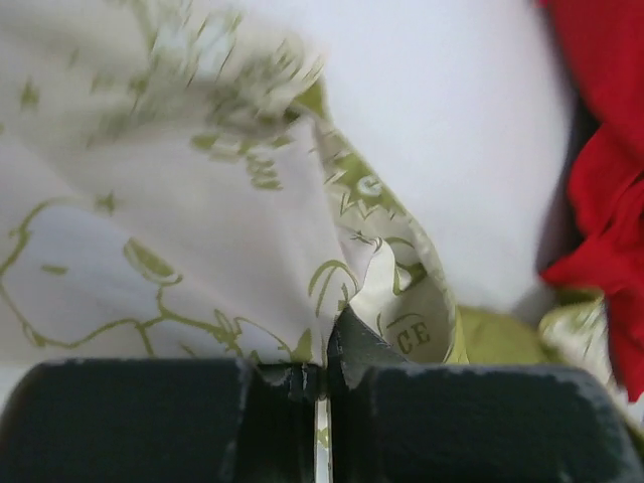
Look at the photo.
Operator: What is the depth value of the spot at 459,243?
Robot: 12.8 in
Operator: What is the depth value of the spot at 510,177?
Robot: 14.4 in
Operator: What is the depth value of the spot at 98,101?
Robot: 6.5 in
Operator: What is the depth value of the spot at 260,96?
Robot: 7.8 in
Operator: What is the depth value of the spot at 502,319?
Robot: 14.0 in
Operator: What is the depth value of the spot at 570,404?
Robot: 1.2 in
